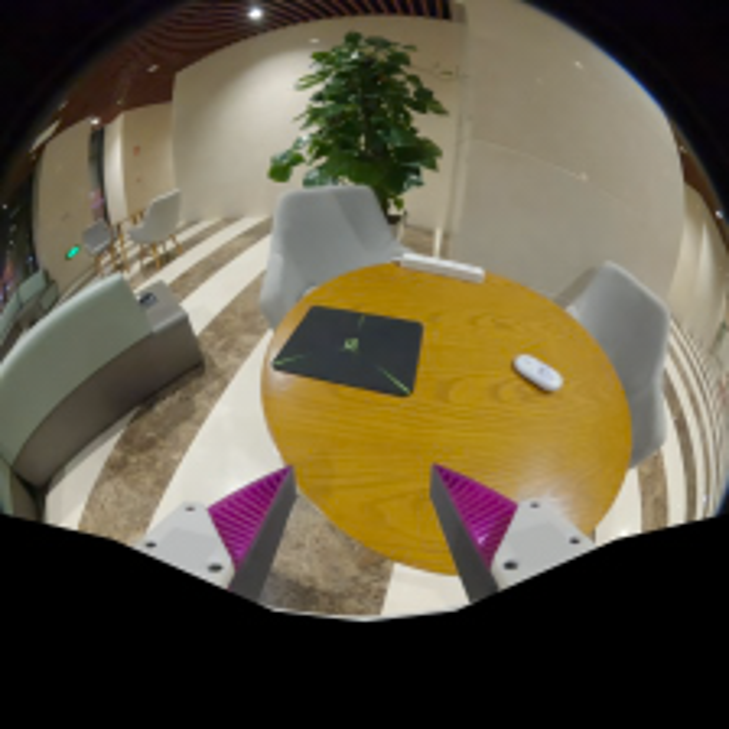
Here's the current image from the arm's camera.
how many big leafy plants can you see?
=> There is one big leafy plant.
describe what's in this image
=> A gripper with magenta-sided fingers faces a round wooden table holding a dark flat laptop-like item, a white mouse-like object and a long white object, with grey chairs, a leafy plant and a sofa around it.
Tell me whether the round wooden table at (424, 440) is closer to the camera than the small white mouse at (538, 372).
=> yep
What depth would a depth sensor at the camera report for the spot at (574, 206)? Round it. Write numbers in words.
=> eighty-two centimetres
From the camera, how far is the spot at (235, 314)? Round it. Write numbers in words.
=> one hundred ninety-five centimetres
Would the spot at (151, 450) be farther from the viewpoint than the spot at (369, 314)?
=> yep
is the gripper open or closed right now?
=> Open, nothing between the fingers
